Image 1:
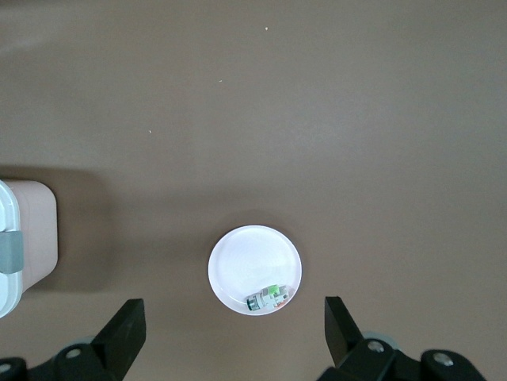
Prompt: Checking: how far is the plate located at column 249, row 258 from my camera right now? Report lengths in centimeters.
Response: 61.3

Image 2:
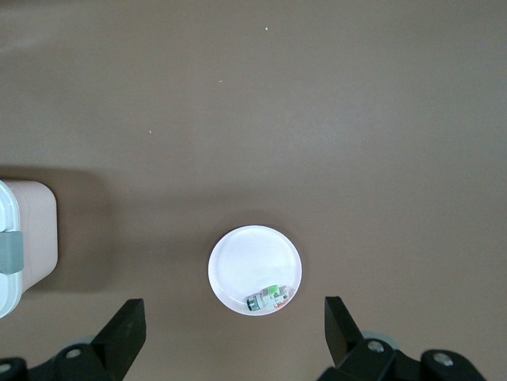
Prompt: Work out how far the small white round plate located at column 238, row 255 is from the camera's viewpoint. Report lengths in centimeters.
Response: 61.2

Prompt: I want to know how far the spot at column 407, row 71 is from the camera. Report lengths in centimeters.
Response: 57.2

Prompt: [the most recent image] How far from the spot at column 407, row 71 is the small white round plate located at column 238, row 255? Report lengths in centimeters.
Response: 47.7

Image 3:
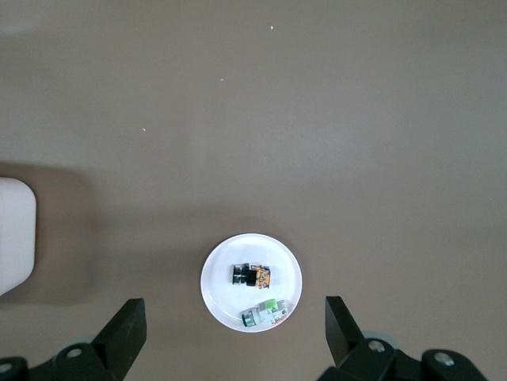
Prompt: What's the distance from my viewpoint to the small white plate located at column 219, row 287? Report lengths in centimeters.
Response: 56.9

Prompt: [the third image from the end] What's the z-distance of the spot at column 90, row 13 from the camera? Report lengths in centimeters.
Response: 57.3

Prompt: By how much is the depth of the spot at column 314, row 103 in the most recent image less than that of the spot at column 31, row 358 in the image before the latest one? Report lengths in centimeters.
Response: 9.3

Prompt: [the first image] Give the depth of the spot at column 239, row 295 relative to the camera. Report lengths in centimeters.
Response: 62.0

